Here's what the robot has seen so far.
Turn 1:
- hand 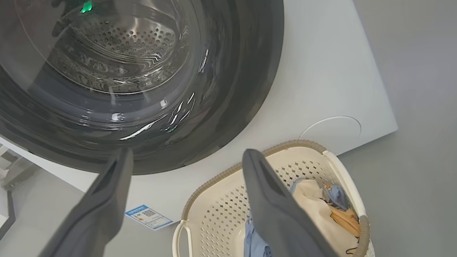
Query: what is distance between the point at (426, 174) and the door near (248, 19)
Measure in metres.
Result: About 0.375m apart.
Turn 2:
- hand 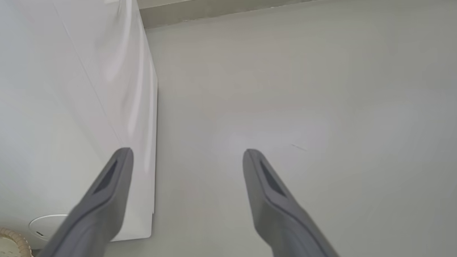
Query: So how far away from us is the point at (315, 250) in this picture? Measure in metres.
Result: Roughly 0.071m.
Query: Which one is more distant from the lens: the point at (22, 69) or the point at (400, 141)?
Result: The point at (400, 141) is more distant.
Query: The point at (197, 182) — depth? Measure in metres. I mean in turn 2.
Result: 0.493m.
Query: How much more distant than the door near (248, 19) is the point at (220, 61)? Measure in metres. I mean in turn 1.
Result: Around 0.047m deeper.
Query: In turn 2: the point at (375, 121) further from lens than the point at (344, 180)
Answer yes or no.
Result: yes
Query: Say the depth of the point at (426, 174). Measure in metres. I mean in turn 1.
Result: I'd estimate 0.478m.
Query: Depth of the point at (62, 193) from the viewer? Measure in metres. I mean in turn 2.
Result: 0.290m.
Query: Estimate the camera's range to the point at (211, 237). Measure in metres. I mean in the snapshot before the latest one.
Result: It's roughly 0.542m from the lens.
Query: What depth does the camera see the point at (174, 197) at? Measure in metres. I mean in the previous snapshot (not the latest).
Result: That's 0.595m.
